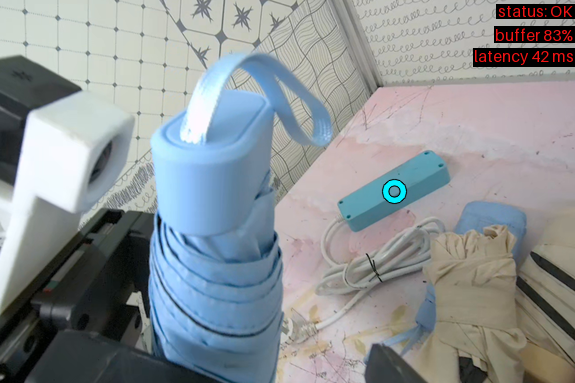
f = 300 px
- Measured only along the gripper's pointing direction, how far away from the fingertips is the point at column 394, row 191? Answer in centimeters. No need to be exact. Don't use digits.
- Thirty-five centimetres.
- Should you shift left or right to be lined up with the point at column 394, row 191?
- Right.
